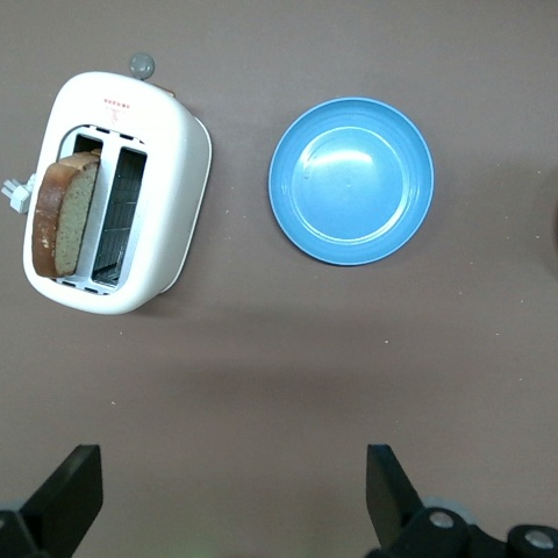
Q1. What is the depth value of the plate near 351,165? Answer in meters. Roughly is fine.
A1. Approx. 0.55 m.

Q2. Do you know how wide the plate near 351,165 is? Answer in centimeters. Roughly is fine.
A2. Approx. 20 cm.

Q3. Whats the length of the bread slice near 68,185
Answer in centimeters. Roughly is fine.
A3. Approx. 11 cm.

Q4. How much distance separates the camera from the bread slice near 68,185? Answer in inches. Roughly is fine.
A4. Approx. 14 in.

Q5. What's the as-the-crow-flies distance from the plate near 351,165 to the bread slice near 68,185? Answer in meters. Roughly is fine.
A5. Approx. 0.34 m.

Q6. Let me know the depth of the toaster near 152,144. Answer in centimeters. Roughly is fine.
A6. Approx. 40 cm.

